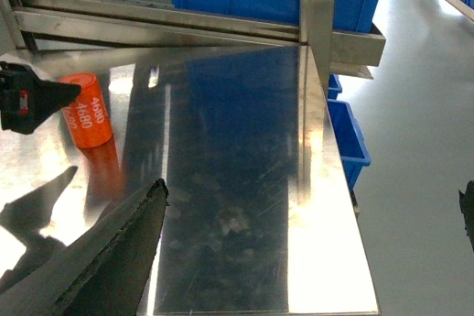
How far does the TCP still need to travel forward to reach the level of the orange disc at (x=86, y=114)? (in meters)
0.292

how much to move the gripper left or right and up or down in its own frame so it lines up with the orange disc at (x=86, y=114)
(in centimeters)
24.6 left, then 15.8 down

